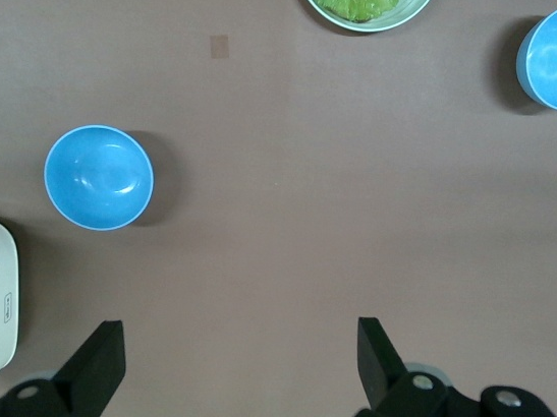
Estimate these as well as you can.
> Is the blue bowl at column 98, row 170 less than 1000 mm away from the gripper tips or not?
Yes
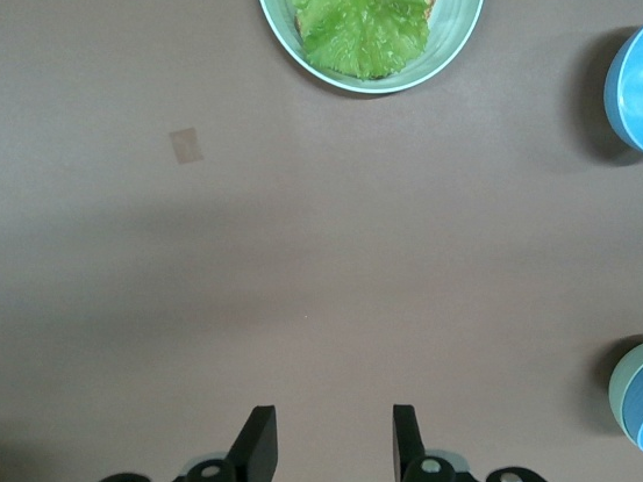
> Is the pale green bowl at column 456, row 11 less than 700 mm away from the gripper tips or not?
Yes
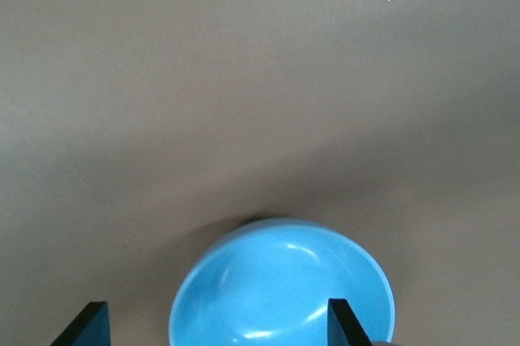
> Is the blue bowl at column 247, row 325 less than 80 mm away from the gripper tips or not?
No
